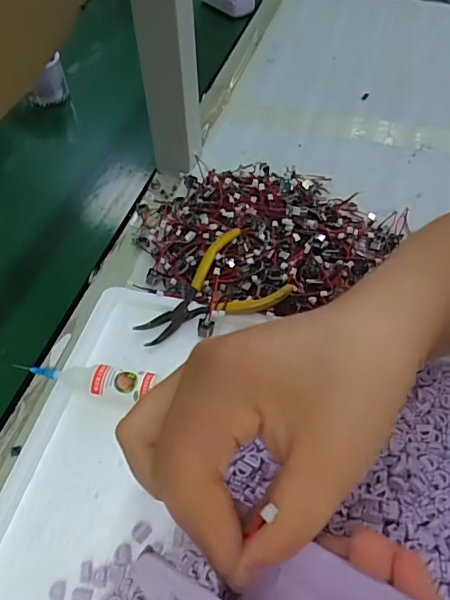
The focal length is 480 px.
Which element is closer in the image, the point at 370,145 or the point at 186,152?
the point at 186,152

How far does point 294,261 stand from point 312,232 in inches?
1.16

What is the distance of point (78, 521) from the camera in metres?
0.284

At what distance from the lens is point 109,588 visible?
258mm

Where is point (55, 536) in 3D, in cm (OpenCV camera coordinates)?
(-10.0, 14.0, 28.1)

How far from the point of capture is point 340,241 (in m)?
0.405

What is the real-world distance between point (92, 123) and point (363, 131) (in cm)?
41.4

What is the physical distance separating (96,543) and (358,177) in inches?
15.96

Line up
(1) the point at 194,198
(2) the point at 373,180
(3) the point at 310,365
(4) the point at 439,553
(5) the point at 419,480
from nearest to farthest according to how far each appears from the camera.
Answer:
(3) the point at 310,365, (4) the point at 439,553, (5) the point at 419,480, (1) the point at 194,198, (2) the point at 373,180

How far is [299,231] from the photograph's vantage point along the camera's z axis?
0.394 m

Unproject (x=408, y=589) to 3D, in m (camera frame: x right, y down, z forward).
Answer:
(0.062, 0.097, 0.164)

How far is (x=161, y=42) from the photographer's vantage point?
402 mm

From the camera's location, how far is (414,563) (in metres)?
0.166

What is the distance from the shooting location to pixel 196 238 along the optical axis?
40.5 cm

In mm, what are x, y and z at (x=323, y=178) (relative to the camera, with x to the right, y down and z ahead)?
(98, -121, 480)

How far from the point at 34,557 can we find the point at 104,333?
0.152 m

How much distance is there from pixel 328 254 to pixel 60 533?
0.275 meters

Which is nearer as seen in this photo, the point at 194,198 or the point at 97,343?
the point at 97,343

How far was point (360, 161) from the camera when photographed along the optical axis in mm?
509

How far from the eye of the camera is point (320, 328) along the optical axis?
0.582 feet

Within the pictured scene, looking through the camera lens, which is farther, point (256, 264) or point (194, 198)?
point (194, 198)

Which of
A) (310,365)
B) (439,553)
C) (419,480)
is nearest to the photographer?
(310,365)

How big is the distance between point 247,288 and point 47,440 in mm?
185
